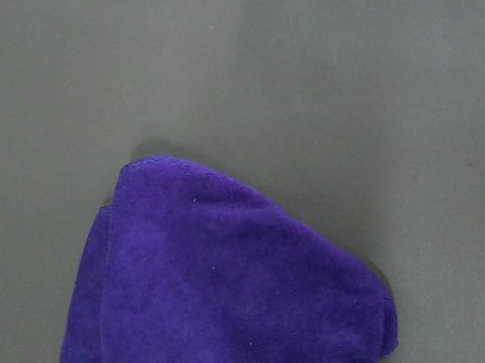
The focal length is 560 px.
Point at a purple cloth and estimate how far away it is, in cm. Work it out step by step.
Location: (210, 292)
Endpoints: (78, 274), (373, 274)
Size in the image = 373 − 78 = 295 px
True size ≈ 18.7 cm
Depth = focal length × true size ÷ size in the image = 560 × 18.7 ÷ 295 = 35.5 cm
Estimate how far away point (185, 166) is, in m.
0.34
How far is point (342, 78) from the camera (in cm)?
34.1
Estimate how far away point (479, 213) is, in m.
0.33
